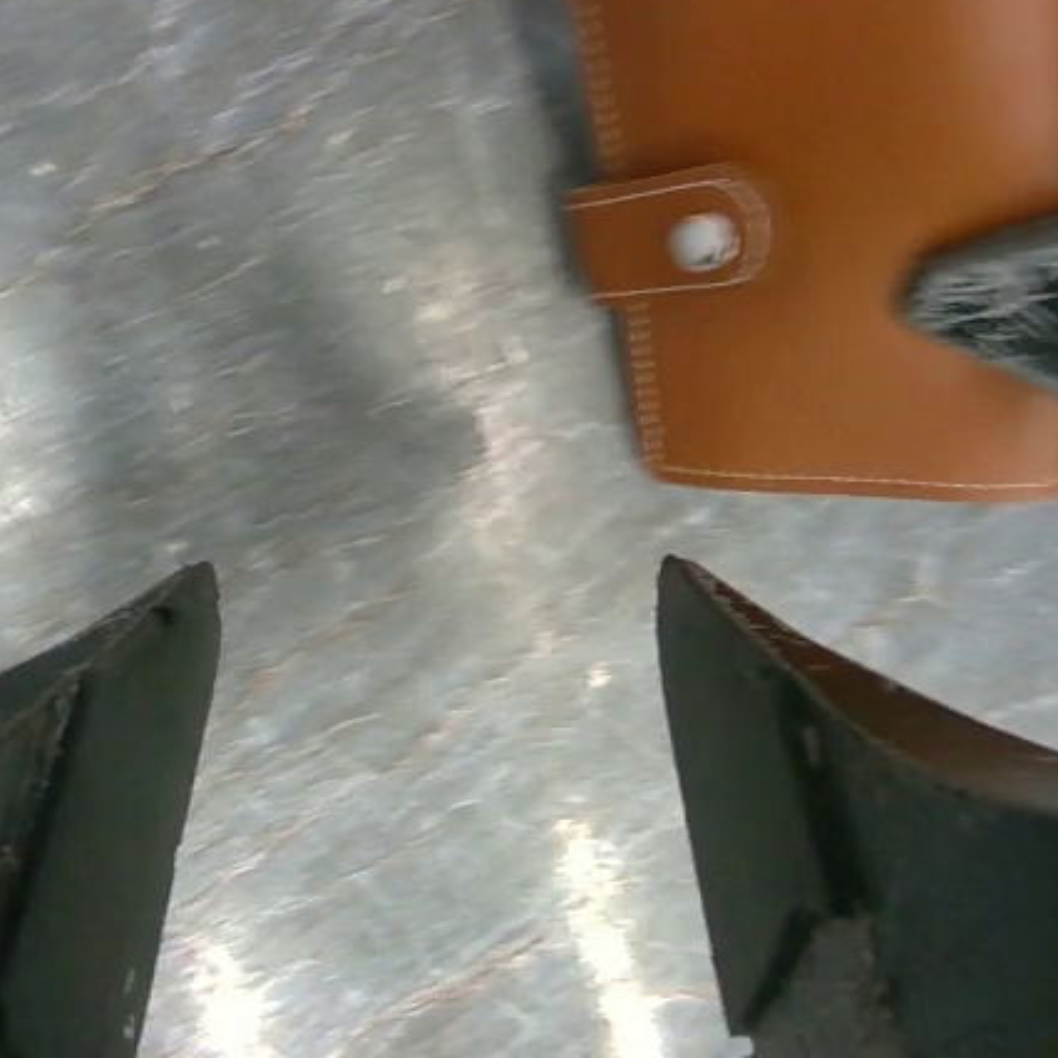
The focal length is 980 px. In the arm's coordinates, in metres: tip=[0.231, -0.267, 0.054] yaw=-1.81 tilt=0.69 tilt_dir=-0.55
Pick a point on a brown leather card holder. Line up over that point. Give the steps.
Brown leather card holder: at (838, 65)
Going straight down, the gripper lands at: (380, 519)
Gap right in the image ≈ 0.060 m
Gap up in the image ≈ 0.078 m
Image right, in the arm's axes = (cos(yaw), sin(yaw)) = (cos(-1.81), sin(-1.81)) = (-0.237, -0.972)
Image up, in the arm's axes = (-sin(yaw), cos(yaw)) = (0.972, -0.237)
Move = gap right × image right + gap up × image up = 0.060 × (-0.237, -0.972) + 0.078 × (0.972, -0.237) = (0.062, -0.077) m
New position = tip + move = (0.231, -0.267) + (0.062, -0.077) = (0.293, -0.344) m
Length of the move = √(0.062² + (-0.077)²) = 0.099 m
Already lined up (within 0.02 m)? 0.099 ≥ 0.02, so no
